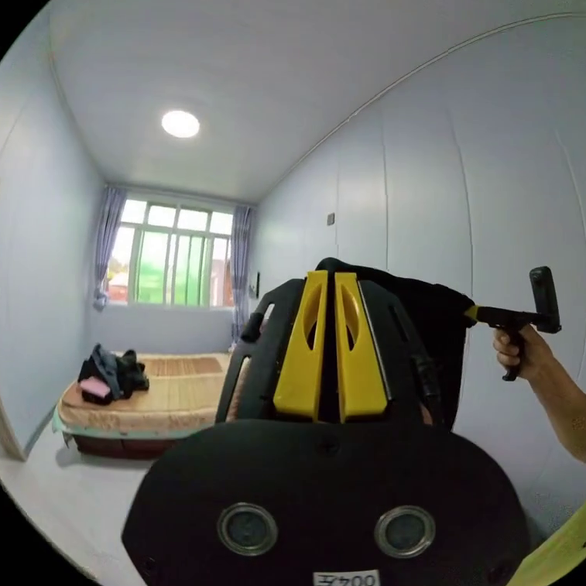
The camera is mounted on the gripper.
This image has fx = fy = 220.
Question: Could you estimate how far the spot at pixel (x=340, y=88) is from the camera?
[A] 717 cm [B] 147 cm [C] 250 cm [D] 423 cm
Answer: [B]

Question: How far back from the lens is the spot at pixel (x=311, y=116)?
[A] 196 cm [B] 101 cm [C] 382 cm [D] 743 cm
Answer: [A]

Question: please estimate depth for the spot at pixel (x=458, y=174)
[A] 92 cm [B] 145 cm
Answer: [A]

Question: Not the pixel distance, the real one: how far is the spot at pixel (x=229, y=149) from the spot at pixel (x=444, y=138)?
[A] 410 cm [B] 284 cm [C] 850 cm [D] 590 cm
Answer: [B]

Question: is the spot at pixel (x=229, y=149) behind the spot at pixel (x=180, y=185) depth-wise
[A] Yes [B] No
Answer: [B]

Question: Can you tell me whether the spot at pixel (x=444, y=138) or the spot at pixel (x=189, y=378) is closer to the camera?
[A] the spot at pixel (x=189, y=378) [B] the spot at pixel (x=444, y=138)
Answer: [B]

